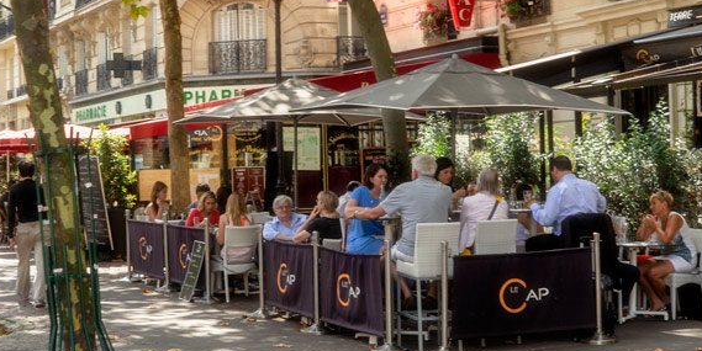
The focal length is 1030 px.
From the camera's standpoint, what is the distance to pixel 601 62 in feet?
42.8

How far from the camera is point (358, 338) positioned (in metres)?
9.45

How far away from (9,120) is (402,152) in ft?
142

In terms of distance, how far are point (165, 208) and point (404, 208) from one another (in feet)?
21.5

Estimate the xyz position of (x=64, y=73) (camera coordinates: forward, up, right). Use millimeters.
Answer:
(42782, 4266, -11925)

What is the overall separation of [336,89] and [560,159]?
755 centimetres

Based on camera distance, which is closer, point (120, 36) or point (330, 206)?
point (330, 206)

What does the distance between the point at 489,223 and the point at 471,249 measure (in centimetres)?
59

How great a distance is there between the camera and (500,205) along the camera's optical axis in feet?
32.2

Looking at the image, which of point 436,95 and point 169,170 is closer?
point 436,95

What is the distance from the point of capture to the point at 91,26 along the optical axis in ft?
127

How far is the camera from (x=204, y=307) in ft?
39.1

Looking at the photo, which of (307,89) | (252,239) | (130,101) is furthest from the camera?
(130,101)

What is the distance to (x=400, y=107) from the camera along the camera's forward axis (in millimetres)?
9557

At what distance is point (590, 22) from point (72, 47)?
90.9ft

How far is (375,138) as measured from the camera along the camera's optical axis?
67.4 feet

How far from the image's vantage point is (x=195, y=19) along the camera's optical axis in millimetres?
32295

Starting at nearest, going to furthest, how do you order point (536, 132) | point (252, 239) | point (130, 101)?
point (252, 239), point (536, 132), point (130, 101)

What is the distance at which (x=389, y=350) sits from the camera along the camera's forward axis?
864 centimetres

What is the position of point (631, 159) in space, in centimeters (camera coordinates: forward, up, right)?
(1210, 19, 328)

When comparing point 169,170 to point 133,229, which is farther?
point 169,170

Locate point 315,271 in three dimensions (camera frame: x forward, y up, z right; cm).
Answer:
(974, -91, -34)

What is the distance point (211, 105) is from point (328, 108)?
9.75 meters
